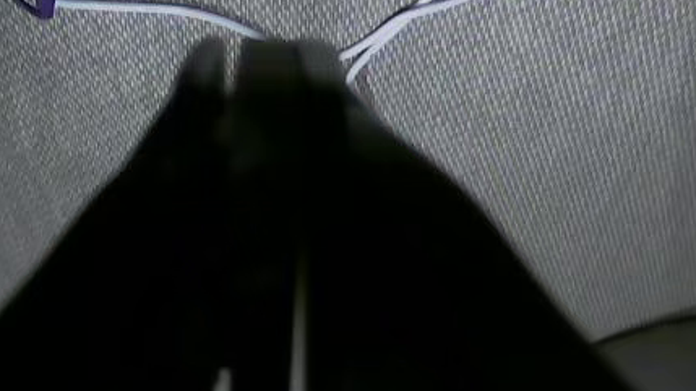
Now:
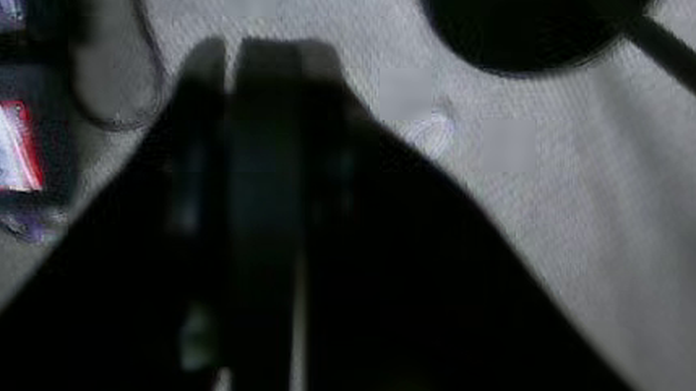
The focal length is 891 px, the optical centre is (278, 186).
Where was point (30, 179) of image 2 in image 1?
out of view
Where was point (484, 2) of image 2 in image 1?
out of view
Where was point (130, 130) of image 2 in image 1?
out of view
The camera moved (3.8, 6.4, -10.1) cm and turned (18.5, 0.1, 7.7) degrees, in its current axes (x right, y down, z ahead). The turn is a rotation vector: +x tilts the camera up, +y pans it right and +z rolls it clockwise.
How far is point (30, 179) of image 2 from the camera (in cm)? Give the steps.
Same point in image 1: out of view, so can't triangulate
Depth ≈ 69.8 cm
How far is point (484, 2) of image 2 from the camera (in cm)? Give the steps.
Same point in image 1: out of view, so can't triangulate
Depth ≈ 72.6 cm
